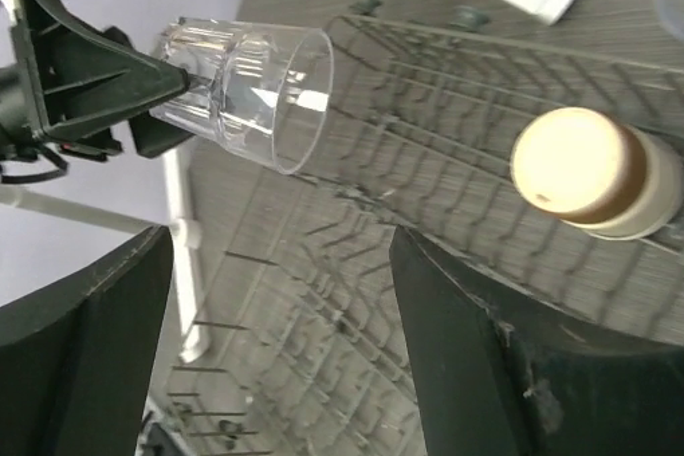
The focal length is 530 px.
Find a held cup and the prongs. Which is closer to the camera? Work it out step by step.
Held cup: pixel (255, 98), depth ≈ 26.9 cm
Prongs: pixel (307, 331), depth ≈ 56.5 cm
Comparison: 26.9 < 56.5
Closer to the camera: held cup
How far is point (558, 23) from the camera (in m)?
0.43
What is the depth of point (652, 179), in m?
0.30
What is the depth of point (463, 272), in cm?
10.6
